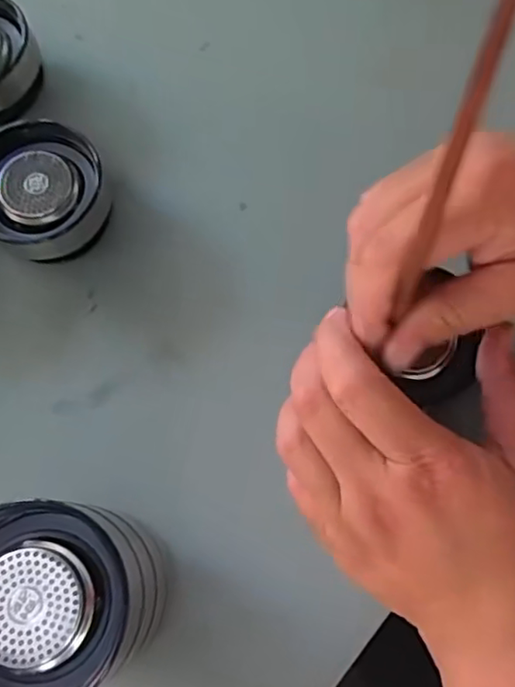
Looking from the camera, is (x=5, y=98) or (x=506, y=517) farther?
(x=5, y=98)

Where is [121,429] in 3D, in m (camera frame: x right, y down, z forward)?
(-0.067, 0.044, 0.307)

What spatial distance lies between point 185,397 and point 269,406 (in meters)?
0.04

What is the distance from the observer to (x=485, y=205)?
0.696 feet

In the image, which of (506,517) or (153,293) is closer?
(506,517)

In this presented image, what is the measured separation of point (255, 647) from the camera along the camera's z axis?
0.897ft

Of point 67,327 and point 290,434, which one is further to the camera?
point 67,327

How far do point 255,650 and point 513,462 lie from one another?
0.14m

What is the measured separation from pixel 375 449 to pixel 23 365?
0.617 feet

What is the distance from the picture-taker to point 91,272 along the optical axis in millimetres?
333

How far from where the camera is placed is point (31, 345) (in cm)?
32.1

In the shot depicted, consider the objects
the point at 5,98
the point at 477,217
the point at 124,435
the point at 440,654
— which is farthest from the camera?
the point at 5,98

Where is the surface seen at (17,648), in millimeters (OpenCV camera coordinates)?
(-77, 98, 197)

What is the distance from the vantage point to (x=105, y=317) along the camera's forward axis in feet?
1.07

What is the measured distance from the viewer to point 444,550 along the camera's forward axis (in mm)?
226

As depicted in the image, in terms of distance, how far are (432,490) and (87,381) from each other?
7.07 inches

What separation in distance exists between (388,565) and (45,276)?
0.23 metres

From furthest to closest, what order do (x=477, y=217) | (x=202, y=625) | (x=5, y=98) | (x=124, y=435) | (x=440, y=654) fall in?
(x=5, y=98) > (x=124, y=435) > (x=202, y=625) > (x=440, y=654) > (x=477, y=217)

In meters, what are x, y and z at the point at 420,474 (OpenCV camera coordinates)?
(0.062, 0.050, 0.225)

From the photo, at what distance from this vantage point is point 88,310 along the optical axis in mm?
327

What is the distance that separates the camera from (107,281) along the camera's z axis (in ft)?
1.09

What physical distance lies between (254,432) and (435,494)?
114 millimetres

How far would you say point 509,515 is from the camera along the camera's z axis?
0.23 metres
